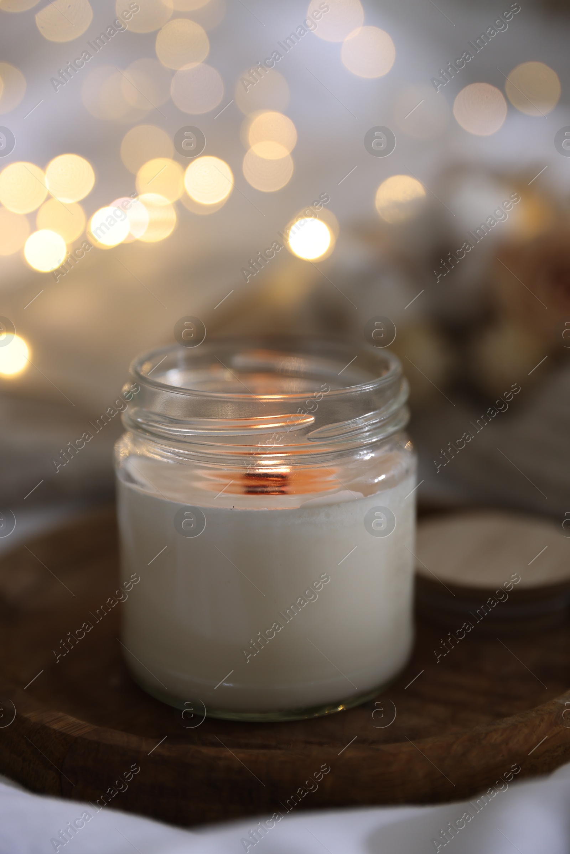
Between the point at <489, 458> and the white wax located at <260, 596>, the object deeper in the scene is the point at <489, 458>.
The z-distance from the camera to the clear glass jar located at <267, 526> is 25.2 cm.
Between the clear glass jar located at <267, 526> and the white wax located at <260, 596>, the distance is 1.6 cm.
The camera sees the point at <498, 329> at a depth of 38.0 cm.
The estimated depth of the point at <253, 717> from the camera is 26.1 cm.
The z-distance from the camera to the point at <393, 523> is 26.6 cm.
